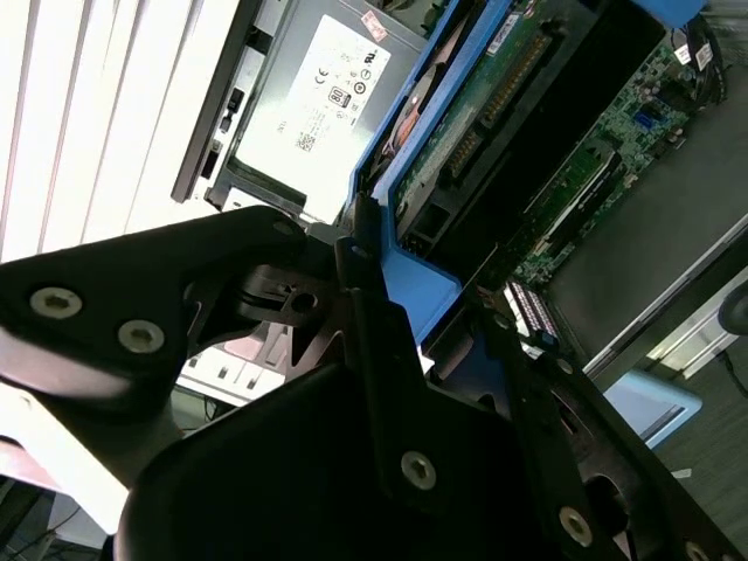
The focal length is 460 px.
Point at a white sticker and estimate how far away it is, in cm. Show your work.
Pixel: (344, 64)
Edge pixels: (300, 148), (357, 34)
Size in the image = √((357 − 300)² + (148 − 34)²) = 127 px
True size ≈ 7.3 cm
Depth = focal length × true size / size in the image = 460 × 7.3 / 127 = 26.4 cm
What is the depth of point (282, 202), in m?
0.298
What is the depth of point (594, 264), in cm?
43.8
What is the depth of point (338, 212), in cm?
31.0
